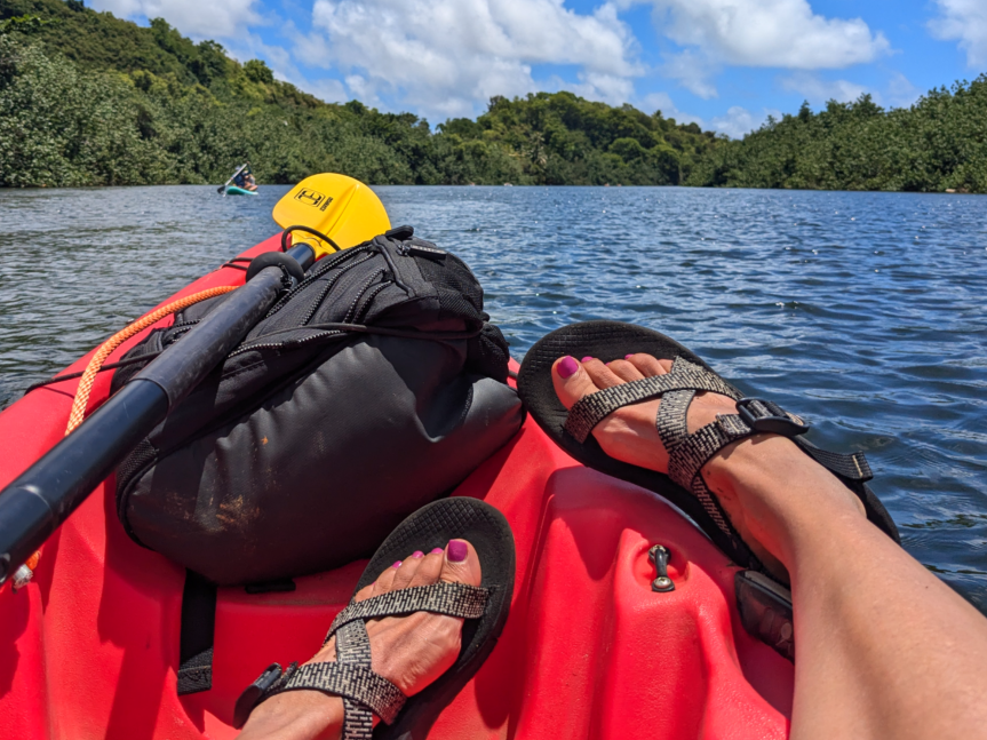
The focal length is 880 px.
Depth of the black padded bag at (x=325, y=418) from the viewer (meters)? 0.540 meters.
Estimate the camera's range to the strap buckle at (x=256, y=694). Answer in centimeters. I'd estimate 47.2 centimeters.
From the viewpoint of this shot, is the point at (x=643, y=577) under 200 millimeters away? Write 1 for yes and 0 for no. 0
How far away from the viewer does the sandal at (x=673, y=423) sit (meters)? The camera is 0.534 meters from the sandal at (x=673, y=423).
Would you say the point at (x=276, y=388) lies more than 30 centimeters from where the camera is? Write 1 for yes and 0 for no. 1
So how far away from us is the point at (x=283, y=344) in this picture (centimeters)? Estimated at 54.6 centimeters.
